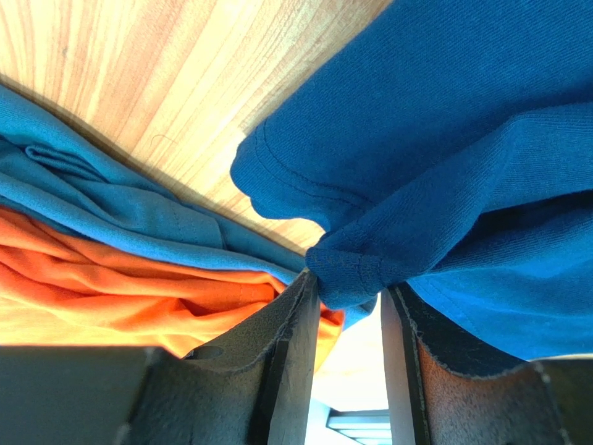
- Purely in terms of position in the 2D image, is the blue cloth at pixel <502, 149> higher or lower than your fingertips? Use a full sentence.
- The blue cloth at pixel <502, 149> is higher in the 2D image.
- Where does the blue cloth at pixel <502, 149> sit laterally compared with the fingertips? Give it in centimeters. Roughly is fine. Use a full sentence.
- Lining my fingers up with the blue cloth at pixel <502, 149> takes a sideways move of 4 cm right.
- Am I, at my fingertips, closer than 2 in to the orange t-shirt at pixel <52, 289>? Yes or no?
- no
